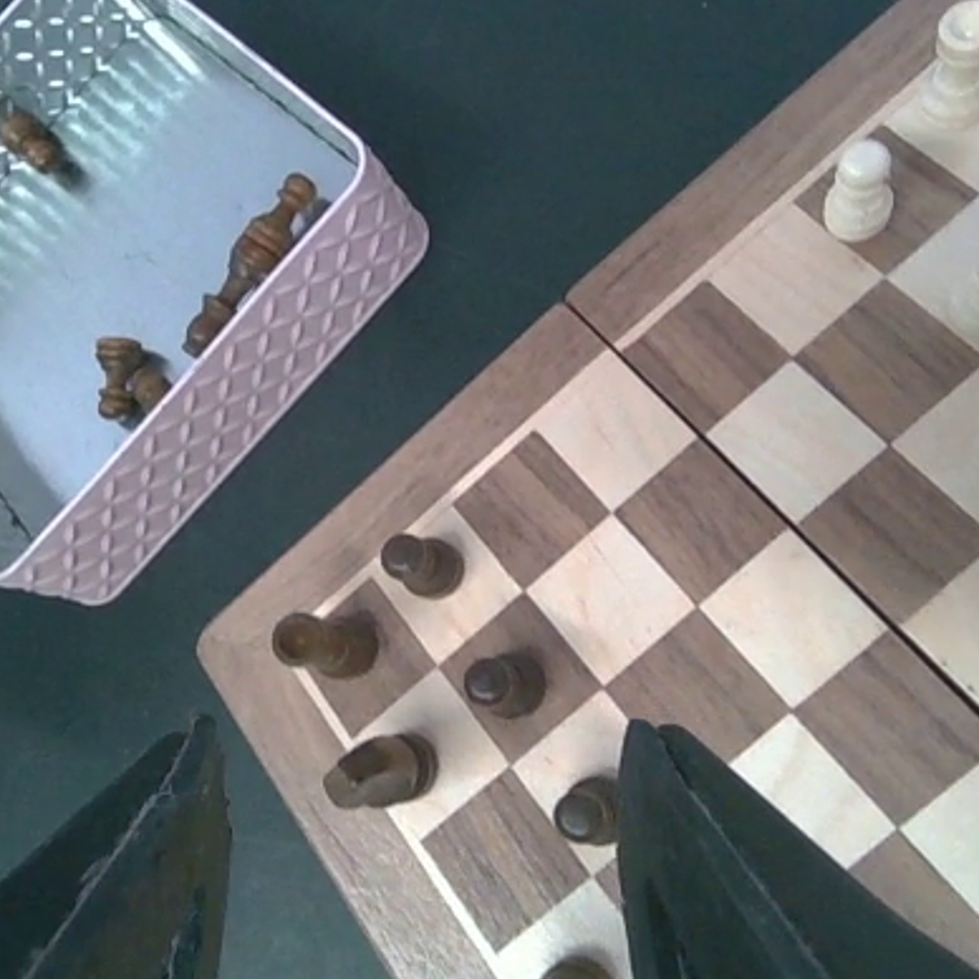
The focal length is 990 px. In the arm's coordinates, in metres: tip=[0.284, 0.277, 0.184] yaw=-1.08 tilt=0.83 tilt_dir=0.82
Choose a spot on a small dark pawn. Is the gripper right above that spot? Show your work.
Small dark pawn: pixel (500, 685)
Spot straight below the gripper: (636, 773)
Gap right in the picture: about -0.025 m
Gap up in the picture: about 0.019 m
Picture right, in the arm's axes = (cos(yaw), sin(yaw)) = (cos(-1.08), sin(-1.08)) = (0.471, -0.882)
Picture up, in the arm's axes = (-sin(yaw), cos(yaw)) = (0.882, 0.471)
Move = gap right * picture right + gap up * picture up = -0.025 * (0.471, -0.882) + 0.019 * (0.882, 0.471) = (0.005, 0.031) m
Target = tip + move = (0.284, 0.277) + (0.005, 0.031) = (0.289, 0.308) m
Distance to move = sqrt(0.005^2 + 0.031^2) = 0.031 m
Lined up (within 0.02 m)? 0.031 >= 0.02, so no
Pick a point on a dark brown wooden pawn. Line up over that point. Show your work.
Dark brown wooden pawn: pixel (384, 773)
Spot straight below the gripper: (636, 773)
Gap right in the picture: about -0.051 m
Gap up in the picture: about 0.000 m
Picture right, in the arm's axes = (cos(yaw), sin(yaw)) = (cos(-1.08), sin(-1.08)) = (0.471, -0.882)
Picture up, in the arm's axes = (-sin(yaw), cos(yaw)) = (0.882, 0.471)
Move = gap right * picture right + gap up * picture up = -0.051 * (0.471, -0.882) + 0.000 * (0.882, 0.471) = (-0.024, 0.045) m
Target = tip + move = (0.284, 0.277) + (-0.024, 0.045) = (0.260, 0.322) m
Distance to move = sqrt((-0.024)^2 + 0.045^2) = 0.051 m
Lined up to begin with (within 0.02 m)? 0.051 >= 0.02, so no
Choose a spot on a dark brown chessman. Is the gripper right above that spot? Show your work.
Dark brown chessman: pixel (422, 566)
Spot straight below the gripper: (636, 773)
Gap right in the picture: about -0.044 m
Gap up in the picture: about 0.047 m
Picture right, in the arm's axes = (cos(yaw), sin(yaw)) = (cos(-1.08), sin(-1.08)) = (0.471, -0.882)
Picture up, in the arm's axes = (-sin(yaw), cos(yaw)) = (0.882, 0.471)
Move = gap right * picture right + gap up * picture up = -0.044 * (0.471, -0.882) + 0.047 * (0.882, 0.471) = (0.021, 0.061) m
Target = tip + move = (0.284, 0.277) + (0.021, 0.061) = (0.305, 0.338) m
Distance to move = sqrt(0.021^2 + 0.061^2) = 0.065 m
Lined up (within 0.02 m)? 0.065 >= 0.02, so no
